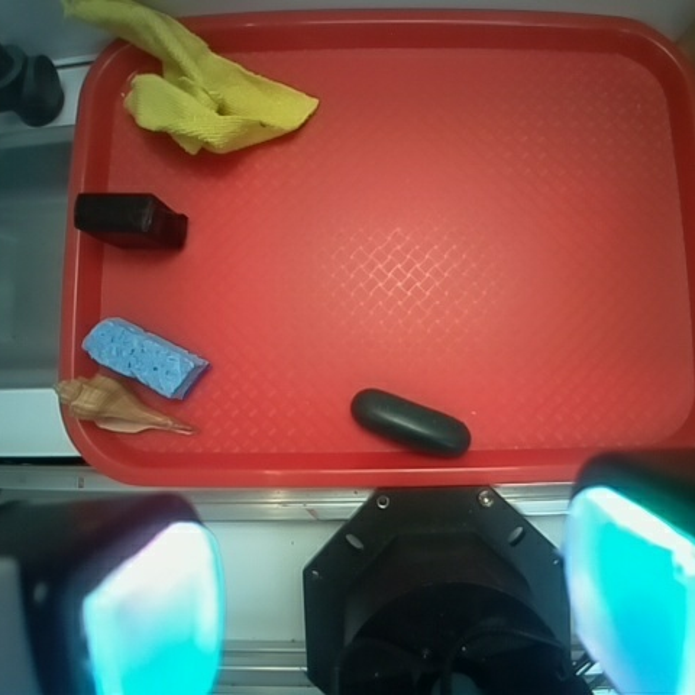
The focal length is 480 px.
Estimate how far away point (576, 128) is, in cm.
30.1
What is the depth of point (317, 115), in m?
0.298
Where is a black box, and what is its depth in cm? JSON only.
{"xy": [132, 220], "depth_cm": 25.4}
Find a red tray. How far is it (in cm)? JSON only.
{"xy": [391, 471], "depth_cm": 27.1}
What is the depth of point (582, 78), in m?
0.304
